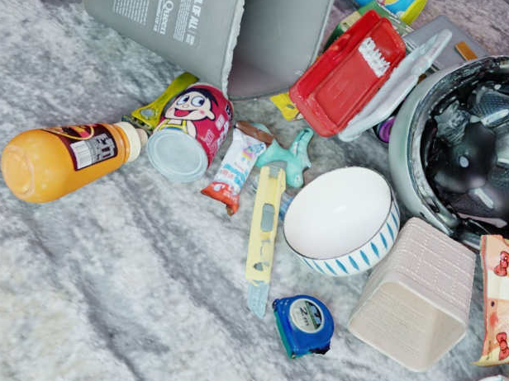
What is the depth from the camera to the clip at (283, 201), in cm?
80.0
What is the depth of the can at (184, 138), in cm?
78.2
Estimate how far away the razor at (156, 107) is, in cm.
83.3
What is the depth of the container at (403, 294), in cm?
74.3
